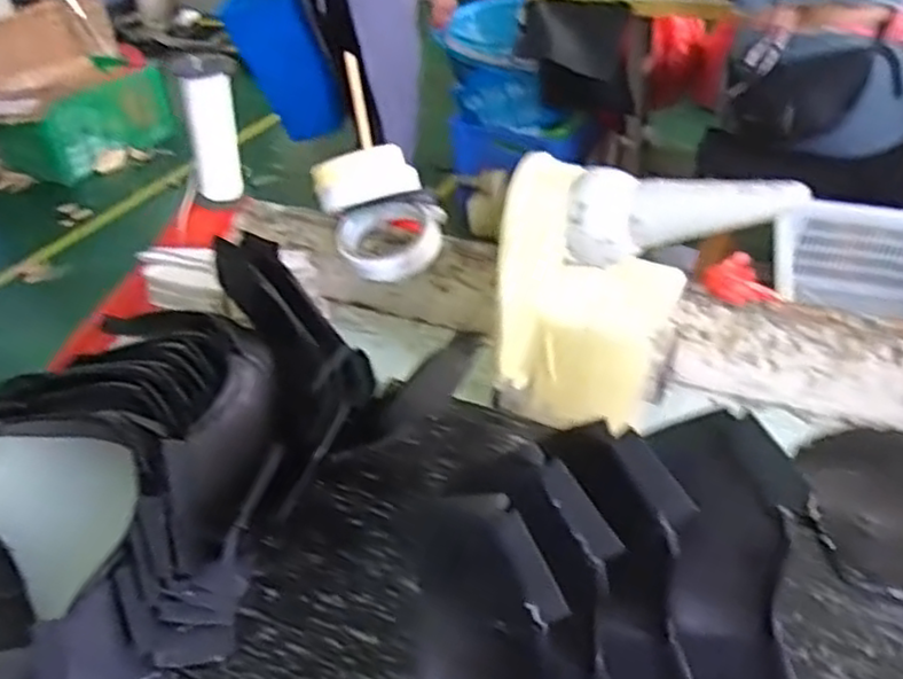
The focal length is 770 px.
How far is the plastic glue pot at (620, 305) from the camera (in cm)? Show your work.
Endpoints: (504, 197), (810, 196)
Actual size ≈ 22.6 cm
Size in pixels = √((810 - 504)² + (197 - 196)²) = 306 px
Distance = focal length × actual size / size in pixels = 770 × 22.6 / 306 = 56.9 cm
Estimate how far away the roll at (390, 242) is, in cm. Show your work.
Endpoints: (335, 242), (443, 242)
Actual size ≈ 10.4 cm
Size in pixels = 443 - 335 = 108 px
Distance = focal length × actual size / size in pixels = 770 × 10.4 / 108 = 74.1 cm
